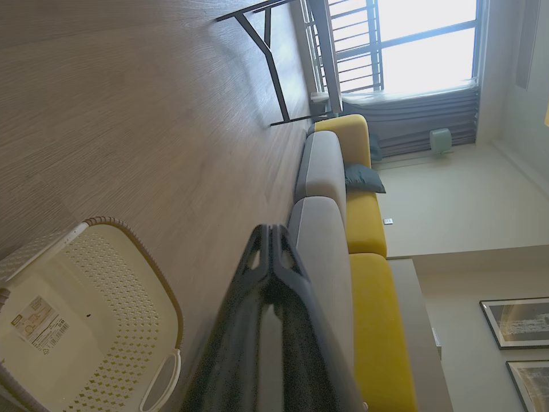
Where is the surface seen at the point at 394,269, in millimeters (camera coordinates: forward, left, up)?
(2243, -966, -508)

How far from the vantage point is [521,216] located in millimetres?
2299

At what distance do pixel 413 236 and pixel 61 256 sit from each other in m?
2.589

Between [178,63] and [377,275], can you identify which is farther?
[377,275]

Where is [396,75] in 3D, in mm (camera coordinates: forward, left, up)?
(3242, -1447, 1555)

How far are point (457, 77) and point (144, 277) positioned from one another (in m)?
3.852

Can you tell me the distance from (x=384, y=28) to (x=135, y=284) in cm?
355.7

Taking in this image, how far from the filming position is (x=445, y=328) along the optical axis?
2.017 metres

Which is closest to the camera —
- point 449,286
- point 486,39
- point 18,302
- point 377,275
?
point 18,302

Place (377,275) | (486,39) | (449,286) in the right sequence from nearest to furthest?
(377,275), (449,286), (486,39)

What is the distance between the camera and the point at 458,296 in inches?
85.86

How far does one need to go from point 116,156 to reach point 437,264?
8.181ft

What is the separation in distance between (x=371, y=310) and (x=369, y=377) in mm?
402

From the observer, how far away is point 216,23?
1191 millimetres

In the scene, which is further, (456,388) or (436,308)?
(436,308)

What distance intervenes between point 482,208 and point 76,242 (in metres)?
3.024

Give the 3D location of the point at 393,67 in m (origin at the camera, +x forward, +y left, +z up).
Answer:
(3.188, -1.391, 1.633)

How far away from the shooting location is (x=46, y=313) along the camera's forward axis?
440 millimetres

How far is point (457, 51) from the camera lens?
9.670ft

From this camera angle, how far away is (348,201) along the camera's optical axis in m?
2.659

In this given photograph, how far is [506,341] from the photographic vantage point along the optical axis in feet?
6.025

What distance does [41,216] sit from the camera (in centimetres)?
46.2

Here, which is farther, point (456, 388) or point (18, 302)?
point (456, 388)
